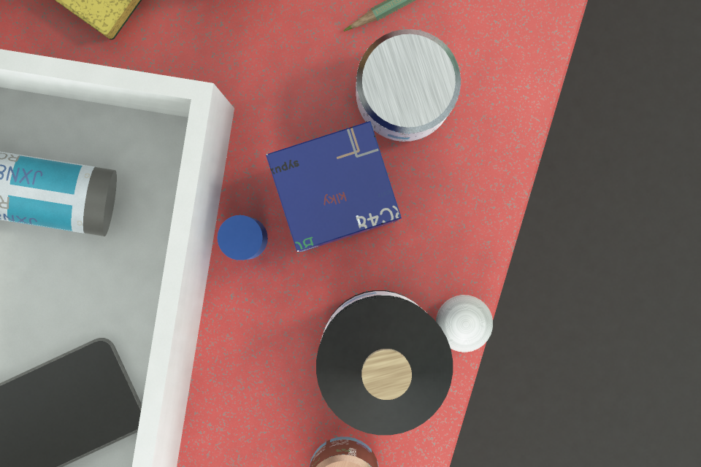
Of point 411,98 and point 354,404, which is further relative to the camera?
point 411,98

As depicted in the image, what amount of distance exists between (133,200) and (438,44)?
0.897ft

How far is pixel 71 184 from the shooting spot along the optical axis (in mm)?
1395

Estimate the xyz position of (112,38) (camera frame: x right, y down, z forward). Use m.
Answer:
(-0.181, -0.149, 1.442)

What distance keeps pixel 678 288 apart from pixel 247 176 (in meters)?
0.778

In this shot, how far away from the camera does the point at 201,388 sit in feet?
4.743

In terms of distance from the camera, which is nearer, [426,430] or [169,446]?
[169,446]

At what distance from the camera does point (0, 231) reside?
4.736ft

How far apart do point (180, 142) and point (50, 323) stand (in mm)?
170

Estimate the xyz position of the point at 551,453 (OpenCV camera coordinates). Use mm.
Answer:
(221, 242, 2079)

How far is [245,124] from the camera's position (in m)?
1.447

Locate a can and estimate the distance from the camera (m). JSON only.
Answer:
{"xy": [407, 85], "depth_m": 1.337}

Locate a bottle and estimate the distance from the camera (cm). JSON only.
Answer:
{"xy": [383, 363], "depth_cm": 113.5}

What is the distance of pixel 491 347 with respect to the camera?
2080 mm

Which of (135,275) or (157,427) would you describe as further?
(135,275)

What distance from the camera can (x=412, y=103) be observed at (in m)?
1.337

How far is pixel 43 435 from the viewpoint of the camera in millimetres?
1434

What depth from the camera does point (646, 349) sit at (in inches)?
81.89

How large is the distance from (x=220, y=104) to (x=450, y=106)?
6.46 inches
